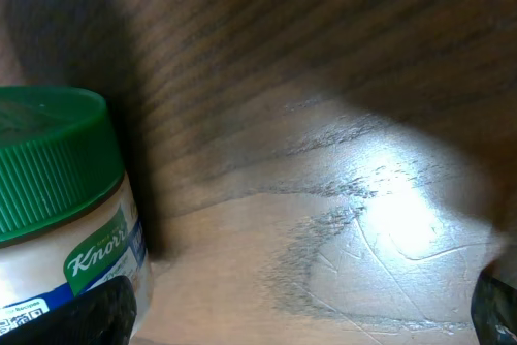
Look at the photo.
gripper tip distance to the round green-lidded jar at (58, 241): 7 centimeters
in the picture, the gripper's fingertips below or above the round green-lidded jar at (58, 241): below
